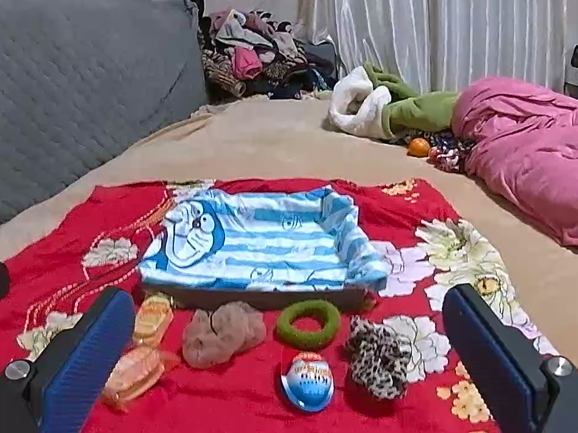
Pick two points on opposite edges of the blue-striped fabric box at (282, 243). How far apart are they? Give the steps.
True size ~ 32.8 cm
Opposite edges: (149, 245), (371, 243)
Apparent size = sqrt((371 - 149)**2 + (245 - 243)**2) = 222 px
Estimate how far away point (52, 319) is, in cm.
40.6
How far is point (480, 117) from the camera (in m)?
0.887
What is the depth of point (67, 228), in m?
0.636
